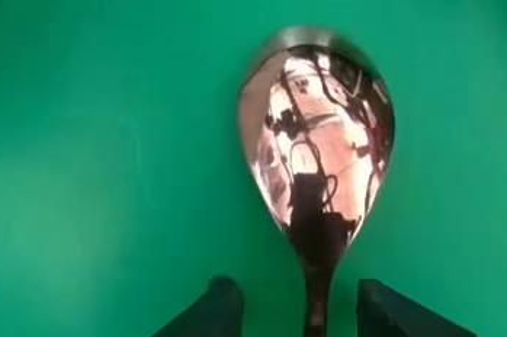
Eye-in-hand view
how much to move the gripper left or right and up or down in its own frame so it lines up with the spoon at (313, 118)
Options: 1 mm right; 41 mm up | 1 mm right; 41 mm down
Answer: 1 mm right; 41 mm up
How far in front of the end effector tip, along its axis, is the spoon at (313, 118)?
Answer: 8 mm
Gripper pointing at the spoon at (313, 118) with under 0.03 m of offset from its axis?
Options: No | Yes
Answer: No
